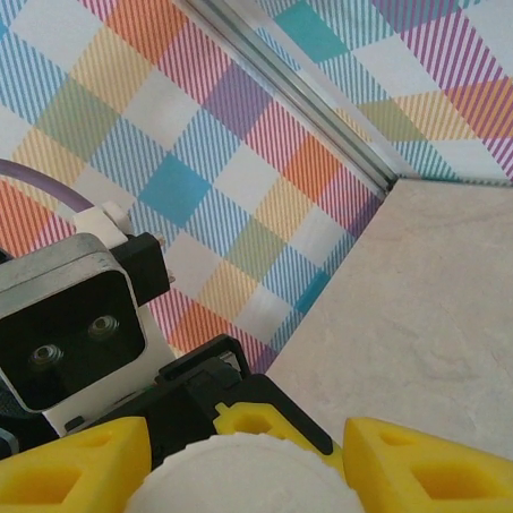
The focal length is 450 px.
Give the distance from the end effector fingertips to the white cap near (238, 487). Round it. 1 in
